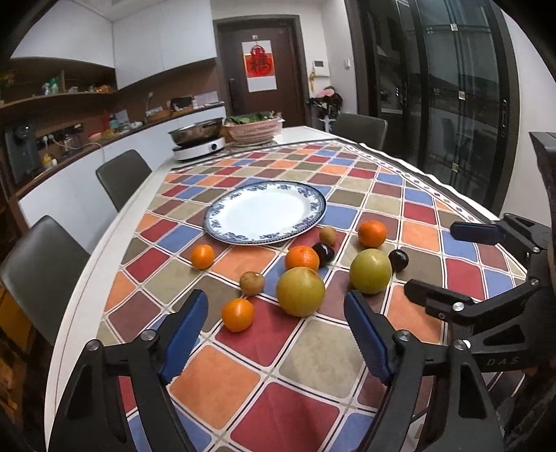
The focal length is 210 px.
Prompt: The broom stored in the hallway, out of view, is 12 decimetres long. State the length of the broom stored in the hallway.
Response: The broom in the hallway is 12 decimetres long.

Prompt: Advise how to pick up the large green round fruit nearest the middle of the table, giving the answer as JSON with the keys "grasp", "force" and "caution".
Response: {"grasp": "close the fingers around opposite sides at its widest part", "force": "gentle", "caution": "avoid knocking the neighbouring round items, which may roll"}

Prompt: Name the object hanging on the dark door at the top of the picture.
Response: A white and red bag

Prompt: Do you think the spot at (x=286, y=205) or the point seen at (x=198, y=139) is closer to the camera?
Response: The spot at (x=286, y=205) is the nearer one.

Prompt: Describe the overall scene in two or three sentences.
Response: A table with a colourful checkered top stands in a kitchen-like room, holding a plate and several round, fruit-like items. Dark chairs surround the table, and black gripper parts reach in from the bottom and right edges. A dark door and a tall glass-fronted cabinet are in the background.

